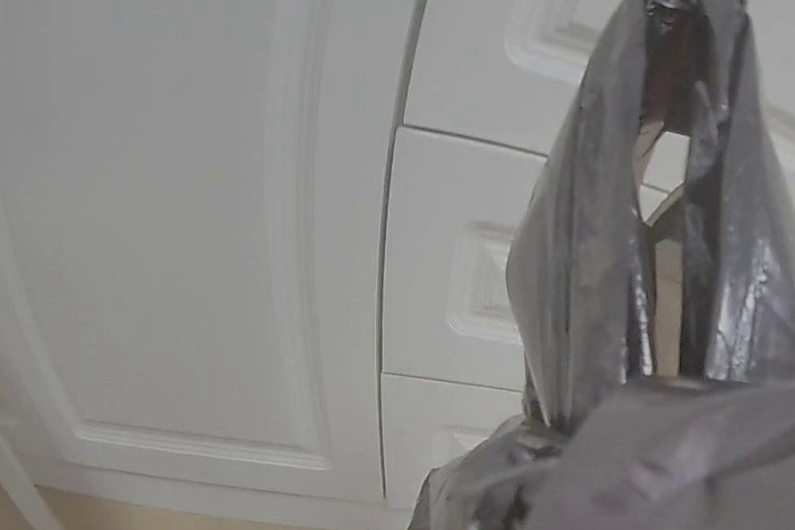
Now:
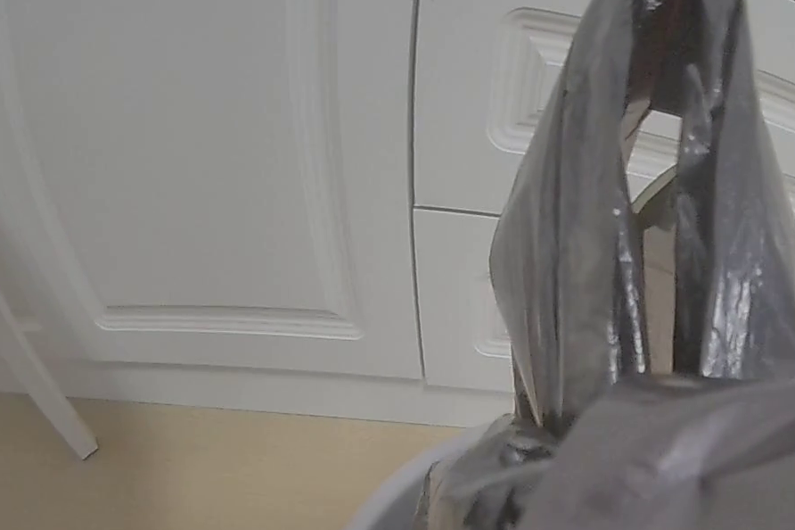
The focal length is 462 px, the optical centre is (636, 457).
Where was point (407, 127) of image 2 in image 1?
[377, 309]
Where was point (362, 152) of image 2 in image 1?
[336, 326]
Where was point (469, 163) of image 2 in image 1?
[431, 341]
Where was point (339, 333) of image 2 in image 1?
[310, 463]
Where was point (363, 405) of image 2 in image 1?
[328, 519]
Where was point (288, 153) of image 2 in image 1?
[268, 320]
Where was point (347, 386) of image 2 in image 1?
[314, 504]
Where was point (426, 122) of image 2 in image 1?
[393, 307]
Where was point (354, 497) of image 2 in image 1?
out of view
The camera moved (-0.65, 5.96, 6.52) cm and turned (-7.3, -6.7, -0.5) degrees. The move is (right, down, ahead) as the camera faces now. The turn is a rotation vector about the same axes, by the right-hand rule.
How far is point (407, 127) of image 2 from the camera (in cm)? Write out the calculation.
In image 1: (377, 309)
Lens distortion: too large to triangulate
Depth ≈ 22.8 cm
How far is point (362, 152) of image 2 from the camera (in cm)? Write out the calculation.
In image 1: (336, 326)
Lens distortion: too large to triangulate
Depth ≈ 23.3 cm
